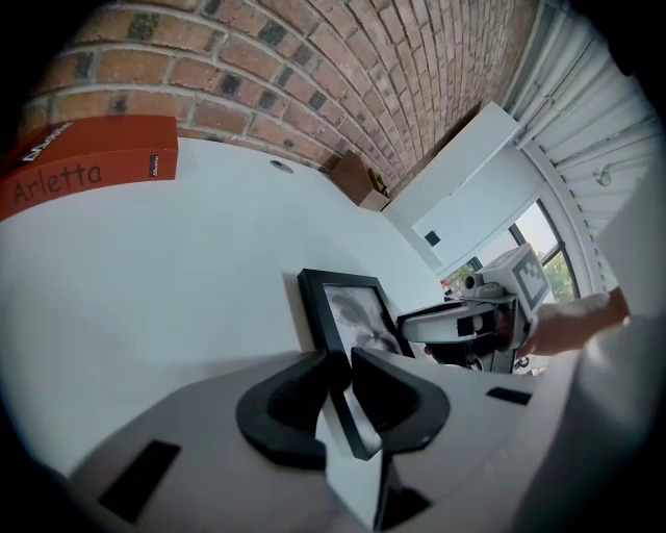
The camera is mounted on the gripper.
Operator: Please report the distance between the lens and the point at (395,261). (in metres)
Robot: 0.370 metres.
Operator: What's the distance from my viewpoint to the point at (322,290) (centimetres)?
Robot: 14.0 centimetres.
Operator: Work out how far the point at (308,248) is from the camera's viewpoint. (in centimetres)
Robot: 19.3 centimetres.
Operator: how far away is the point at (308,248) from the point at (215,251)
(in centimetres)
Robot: 10.5 centimetres.
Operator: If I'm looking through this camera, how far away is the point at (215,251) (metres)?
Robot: 0.113 metres.
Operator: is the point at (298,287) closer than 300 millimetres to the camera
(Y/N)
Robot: Y.
